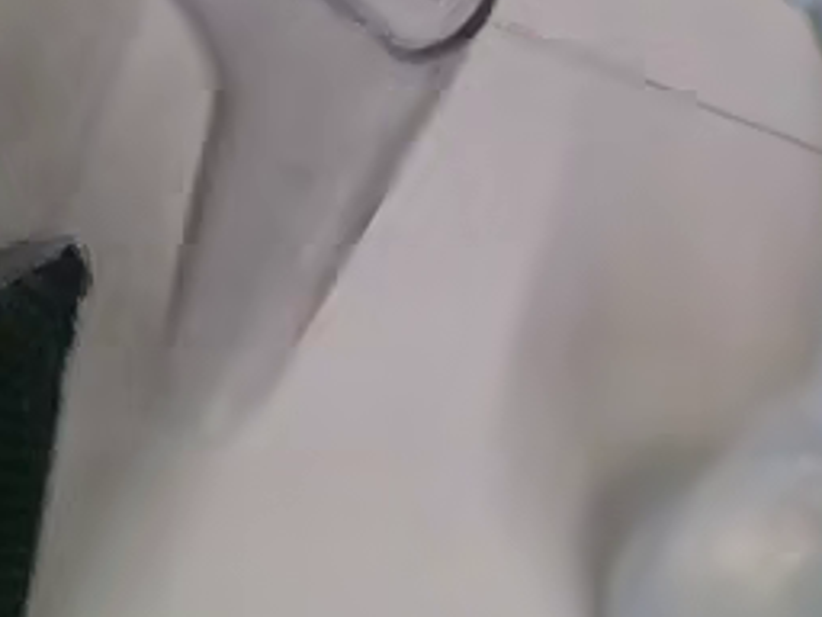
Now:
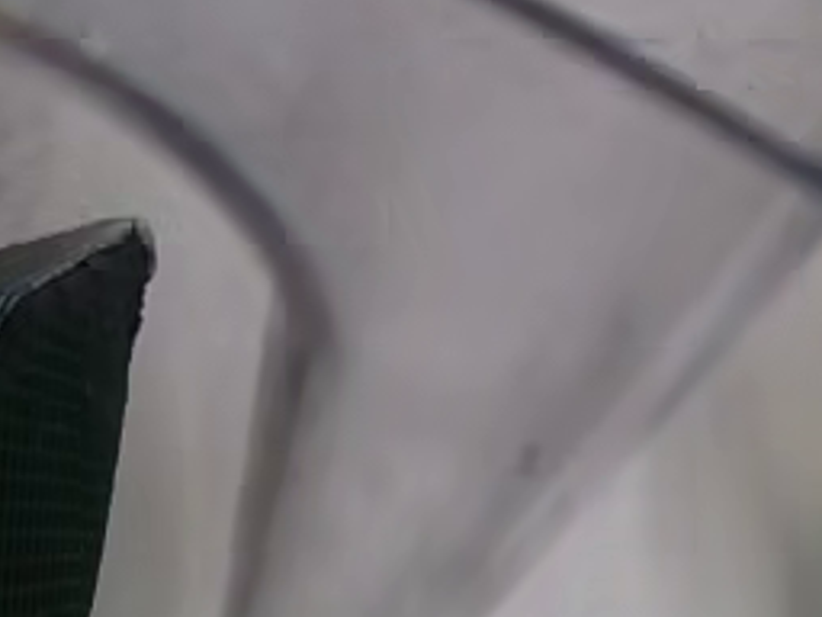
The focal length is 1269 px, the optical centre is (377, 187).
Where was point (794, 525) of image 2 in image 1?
[601, 430]
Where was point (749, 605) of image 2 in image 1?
[551, 472]
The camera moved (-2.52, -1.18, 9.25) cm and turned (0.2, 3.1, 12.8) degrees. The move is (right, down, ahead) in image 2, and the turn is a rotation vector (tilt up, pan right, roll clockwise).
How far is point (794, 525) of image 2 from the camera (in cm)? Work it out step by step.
Same point in image 1: (601, 430)
Lens distortion: small
Corrected for the turn = (601, 430) rotated by (-0.2, -3.1, -12.8) degrees = (580, 385)
Shift in x = 580 - 794 = -214 px
Pixels from centre = 580 - 377 = 203 px
Depth = (focal length × move right - pixels from centre × move ahead) / shift = (1269 × (-2.52) - 203 × 9.25) / (-214) = (-3197.88 - 1877.75) / (-214) = -5075.63 / (-214) = 23.7 cm
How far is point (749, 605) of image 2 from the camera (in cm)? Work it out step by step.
Same point in image 1: (551, 472)
Lens distortion: small
Corrected for the turn = (551, 472) rotated by (-0.2, -3.1, -12.8) degrees = (541, 437)
Shift in x = 541 - 749 = -208 px
Pixels from centre = 541 - 377 = 164 px
Depth = (focal length × move right - pixels from centre × move ahead) / shift = (1269 × (-2.52) - 164 × 9.25) / (-208) = (-3197.88 - 1517) / (-208) = -4714.88 / (-208) = 22.7 cm
